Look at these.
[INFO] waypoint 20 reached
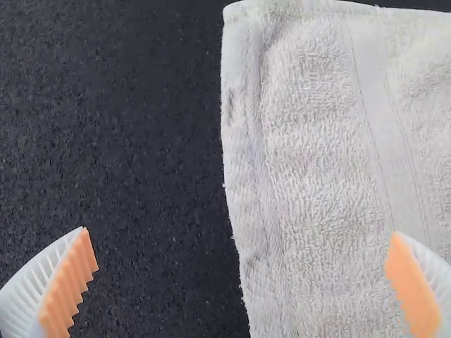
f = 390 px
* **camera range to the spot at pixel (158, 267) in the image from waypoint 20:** 15.5 centimeters
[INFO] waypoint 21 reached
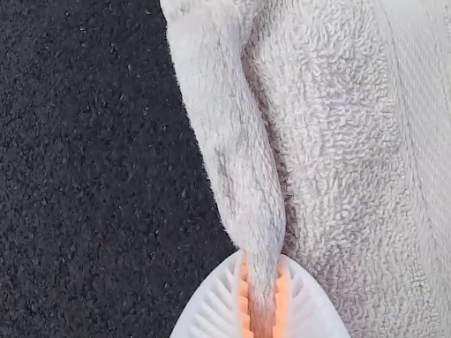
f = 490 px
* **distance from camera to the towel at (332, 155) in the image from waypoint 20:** 16.7 centimeters
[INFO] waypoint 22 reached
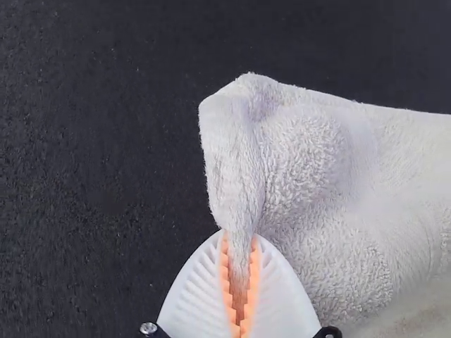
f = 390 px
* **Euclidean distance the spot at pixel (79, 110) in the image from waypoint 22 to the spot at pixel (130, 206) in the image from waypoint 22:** 6.0 centimeters
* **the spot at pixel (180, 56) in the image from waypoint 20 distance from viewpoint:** 18.4 centimeters
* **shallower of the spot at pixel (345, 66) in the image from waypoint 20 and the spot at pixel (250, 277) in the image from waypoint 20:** The spot at pixel (250, 277) in the image from waypoint 20
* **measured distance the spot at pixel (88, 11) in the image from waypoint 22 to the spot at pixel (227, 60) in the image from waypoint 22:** 9.5 centimeters
